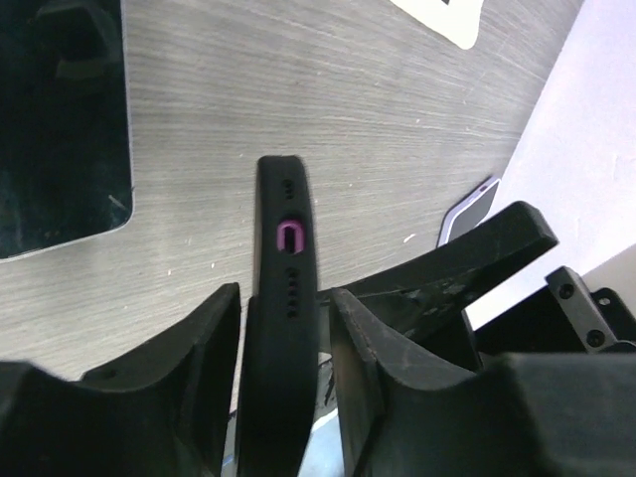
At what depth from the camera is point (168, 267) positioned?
0.857ft

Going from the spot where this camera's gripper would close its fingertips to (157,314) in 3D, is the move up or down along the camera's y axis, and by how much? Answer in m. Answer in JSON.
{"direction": "down", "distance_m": 0.031}

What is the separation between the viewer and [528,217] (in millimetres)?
166

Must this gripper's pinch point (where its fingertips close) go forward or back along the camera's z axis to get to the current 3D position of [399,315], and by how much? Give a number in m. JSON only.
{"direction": "forward", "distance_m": 0.034}

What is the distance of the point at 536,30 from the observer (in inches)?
21.66

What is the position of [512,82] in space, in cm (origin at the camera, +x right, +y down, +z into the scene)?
(25.2, -20.3, 57.3)

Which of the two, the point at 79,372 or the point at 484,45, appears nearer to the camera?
the point at 79,372

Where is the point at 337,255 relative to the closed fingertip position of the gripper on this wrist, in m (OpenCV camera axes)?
(0.031, -0.002, 0.272)

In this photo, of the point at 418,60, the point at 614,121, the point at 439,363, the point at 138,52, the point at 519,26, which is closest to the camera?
the point at 439,363

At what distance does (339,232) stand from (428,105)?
15.2 cm

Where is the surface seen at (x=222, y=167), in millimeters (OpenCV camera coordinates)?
(-59, -43, 259)

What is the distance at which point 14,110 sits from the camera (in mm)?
156

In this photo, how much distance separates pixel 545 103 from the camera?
704mm

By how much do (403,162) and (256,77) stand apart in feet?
0.74

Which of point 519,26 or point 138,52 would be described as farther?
point 519,26

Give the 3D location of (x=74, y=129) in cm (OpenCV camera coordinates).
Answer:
(-10.4, -4.6, 17.6)

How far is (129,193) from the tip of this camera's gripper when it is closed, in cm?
10.9

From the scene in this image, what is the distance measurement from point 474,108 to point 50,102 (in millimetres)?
464

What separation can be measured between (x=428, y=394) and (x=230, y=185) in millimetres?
241

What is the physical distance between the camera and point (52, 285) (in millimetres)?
208

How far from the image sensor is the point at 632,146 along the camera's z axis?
651 mm

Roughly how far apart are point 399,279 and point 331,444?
0.61 metres

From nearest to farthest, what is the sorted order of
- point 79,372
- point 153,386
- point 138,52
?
1. point 153,386
2. point 138,52
3. point 79,372

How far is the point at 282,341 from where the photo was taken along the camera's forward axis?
0.277 feet

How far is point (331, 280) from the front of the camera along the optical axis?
0.44m

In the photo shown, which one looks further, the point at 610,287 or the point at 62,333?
the point at 62,333

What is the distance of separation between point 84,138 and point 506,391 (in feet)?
0.64
